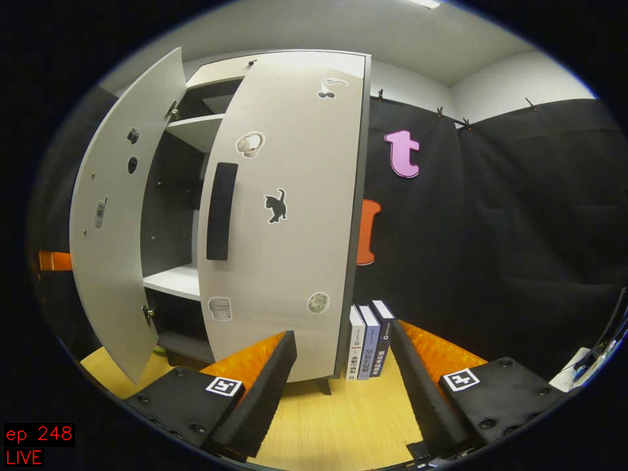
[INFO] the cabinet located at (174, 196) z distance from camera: 53 cm.
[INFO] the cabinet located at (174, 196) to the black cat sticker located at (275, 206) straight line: 41 cm.
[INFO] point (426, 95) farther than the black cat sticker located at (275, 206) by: 69 cm.
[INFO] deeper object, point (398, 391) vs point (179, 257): Point (179, 257).
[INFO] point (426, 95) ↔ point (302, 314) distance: 176 cm.
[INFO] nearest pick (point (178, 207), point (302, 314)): Point (302, 314).
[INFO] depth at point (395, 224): 90 cm.
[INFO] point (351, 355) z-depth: 50 cm.
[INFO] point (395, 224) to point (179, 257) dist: 89 cm.
